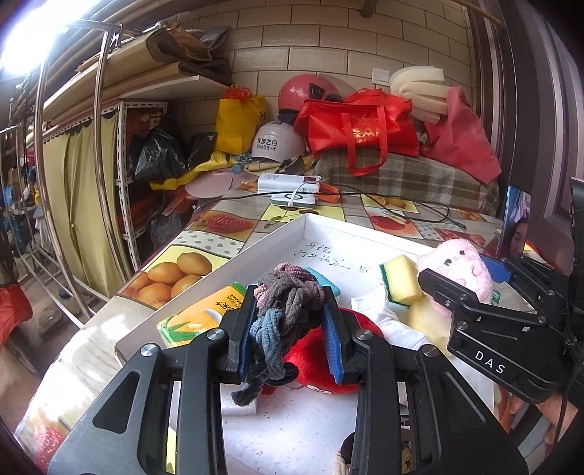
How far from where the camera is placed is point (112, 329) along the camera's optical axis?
15.2cm

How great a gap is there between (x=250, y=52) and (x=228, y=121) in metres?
0.485

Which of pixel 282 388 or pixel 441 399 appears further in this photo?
pixel 282 388

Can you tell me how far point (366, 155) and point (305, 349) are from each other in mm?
649

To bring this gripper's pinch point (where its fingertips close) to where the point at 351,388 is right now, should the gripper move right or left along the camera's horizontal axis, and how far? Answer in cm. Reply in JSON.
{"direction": "right", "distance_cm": 4.0}

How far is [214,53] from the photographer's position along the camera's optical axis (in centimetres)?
73.5

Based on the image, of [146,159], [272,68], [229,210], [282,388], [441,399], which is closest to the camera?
[441,399]

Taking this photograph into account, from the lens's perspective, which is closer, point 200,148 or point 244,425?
point 244,425

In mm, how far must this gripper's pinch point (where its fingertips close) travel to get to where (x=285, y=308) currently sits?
30

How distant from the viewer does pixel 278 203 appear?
0.475 metres

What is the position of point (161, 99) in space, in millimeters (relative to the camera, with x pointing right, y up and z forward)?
(-570, 624, 748)

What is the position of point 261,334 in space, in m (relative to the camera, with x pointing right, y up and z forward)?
(-0.011, -0.039, 0.087)

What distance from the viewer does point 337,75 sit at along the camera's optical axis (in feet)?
2.650

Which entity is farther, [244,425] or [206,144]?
[206,144]

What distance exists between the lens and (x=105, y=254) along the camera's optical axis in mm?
815

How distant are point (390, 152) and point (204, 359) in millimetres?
751

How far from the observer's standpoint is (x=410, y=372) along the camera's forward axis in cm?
6.2

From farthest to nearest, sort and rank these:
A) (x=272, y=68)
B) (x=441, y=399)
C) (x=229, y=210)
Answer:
(x=272, y=68)
(x=229, y=210)
(x=441, y=399)

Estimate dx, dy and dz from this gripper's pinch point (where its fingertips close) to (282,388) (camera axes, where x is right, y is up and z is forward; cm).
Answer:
(-0.4, -7.3, 0.5)

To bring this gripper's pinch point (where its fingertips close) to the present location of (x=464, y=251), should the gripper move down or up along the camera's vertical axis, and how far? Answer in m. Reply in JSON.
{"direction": "up", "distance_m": 0.025}

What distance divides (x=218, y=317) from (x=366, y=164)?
65.3cm

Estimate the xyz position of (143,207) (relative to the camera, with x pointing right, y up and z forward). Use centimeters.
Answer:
(-65.9, 14.4, 86.1)

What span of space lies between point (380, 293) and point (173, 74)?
0.732 m

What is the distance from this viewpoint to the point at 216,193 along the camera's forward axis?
72.6 cm

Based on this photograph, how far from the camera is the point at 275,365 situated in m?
0.083

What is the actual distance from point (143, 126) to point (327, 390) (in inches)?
42.71

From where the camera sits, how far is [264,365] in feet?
0.277
